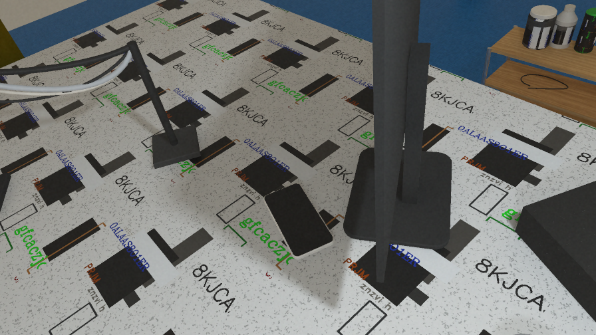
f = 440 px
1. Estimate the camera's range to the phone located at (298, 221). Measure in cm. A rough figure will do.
Approx. 75 centimeters
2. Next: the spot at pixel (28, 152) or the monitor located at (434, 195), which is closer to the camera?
The monitor located at (434, 195)
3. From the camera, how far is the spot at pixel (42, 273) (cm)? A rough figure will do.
Approx. 76 centimeters
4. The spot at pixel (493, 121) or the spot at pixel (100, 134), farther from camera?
The spot at pixel (100, 134)
